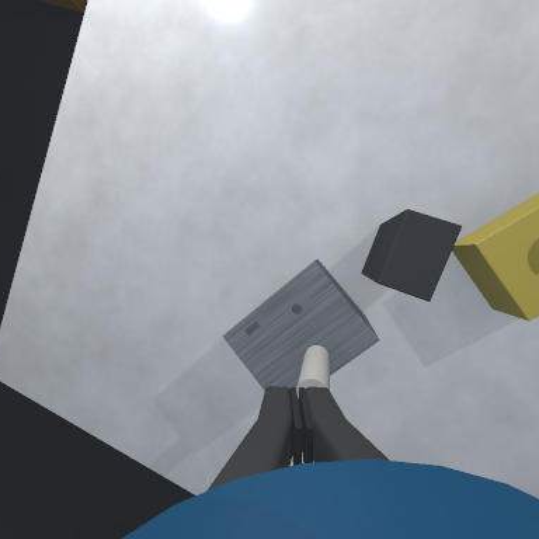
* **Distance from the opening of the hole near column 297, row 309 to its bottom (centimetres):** 0.4
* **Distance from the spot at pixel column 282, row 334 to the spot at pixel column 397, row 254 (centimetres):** 8.5
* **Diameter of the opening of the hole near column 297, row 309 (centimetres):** 0.7
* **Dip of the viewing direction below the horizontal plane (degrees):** 78
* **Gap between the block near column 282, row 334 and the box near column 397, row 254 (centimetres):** 2.0
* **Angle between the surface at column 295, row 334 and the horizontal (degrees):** 0
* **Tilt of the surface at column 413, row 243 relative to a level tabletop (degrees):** 0
